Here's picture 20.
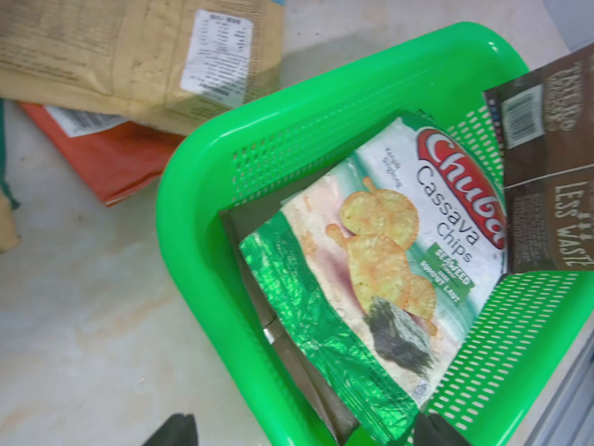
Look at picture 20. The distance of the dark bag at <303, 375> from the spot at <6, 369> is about 7.7 inches.
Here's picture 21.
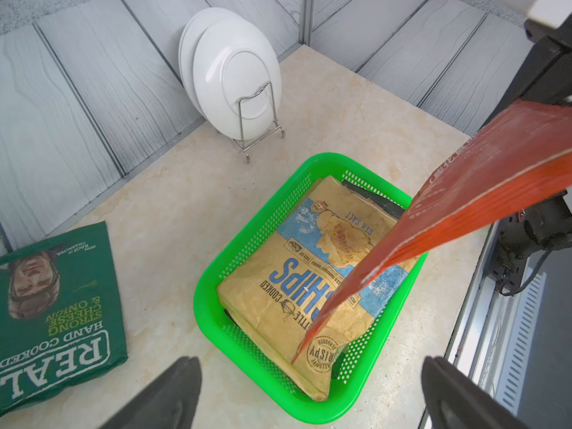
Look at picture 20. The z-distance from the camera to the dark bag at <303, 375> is 8.4 inches.
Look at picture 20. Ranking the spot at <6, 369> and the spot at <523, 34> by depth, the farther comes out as the spot at <523, 34>.
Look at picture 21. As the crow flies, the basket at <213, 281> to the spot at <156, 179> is 11.5 inches.
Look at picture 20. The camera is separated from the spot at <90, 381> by 7.7 inches.
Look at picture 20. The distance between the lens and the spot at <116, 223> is 9.0 inches.
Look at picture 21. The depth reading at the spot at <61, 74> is 15.7 inches.
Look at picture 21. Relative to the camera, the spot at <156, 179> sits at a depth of 21.1 inches.
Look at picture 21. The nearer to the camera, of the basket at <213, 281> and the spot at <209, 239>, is the basket at <213, 281>.
